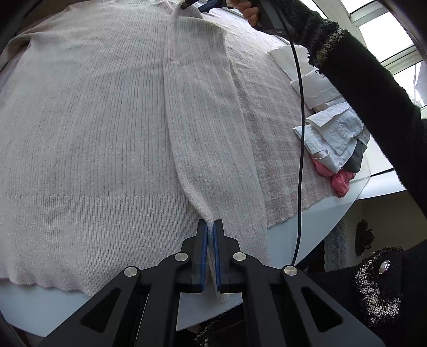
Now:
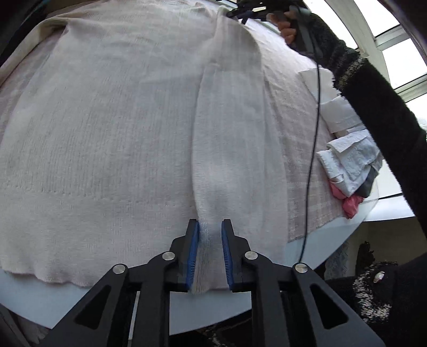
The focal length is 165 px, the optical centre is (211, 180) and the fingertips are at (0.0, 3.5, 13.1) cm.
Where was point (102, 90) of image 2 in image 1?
[53, 93]
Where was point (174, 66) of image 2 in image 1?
[126, 59]
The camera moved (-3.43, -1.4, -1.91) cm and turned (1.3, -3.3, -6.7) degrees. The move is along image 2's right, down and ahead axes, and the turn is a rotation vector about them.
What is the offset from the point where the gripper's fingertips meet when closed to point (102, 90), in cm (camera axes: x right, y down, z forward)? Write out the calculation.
Same point in image 1: (53, 93)
Lens distortion: too large to triangulate
Depth by eye ≈ 11.8 cm
Right of the camera ≈ -10.8 cm
Down from the camera ≈ -9.0 cm
From the fingertips = (right, down, depth) - fingertips = (-10.8, -9.0, 11.8) - (0.0, 3.5, 13.1) = (-10.8, -12.5, -1.3) cm
Between the fingers? no
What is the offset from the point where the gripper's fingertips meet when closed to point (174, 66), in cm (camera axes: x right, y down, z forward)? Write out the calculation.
Same point in image 1: (126, 59)
Lens distortion: too large to triangulate
Depth by eye ≈ 16.1 cm
Right of the camera ≈ -4.5 cm
Down from the camera ≈ -14.0 cm
From the fingertips = (right, down, depth) - fingertips = (-4.5, -14.0, 16.1) - (0.0, 3.5, 13.1) = (-4.5, -17.5, 3.0) cm
Between the fingers? no
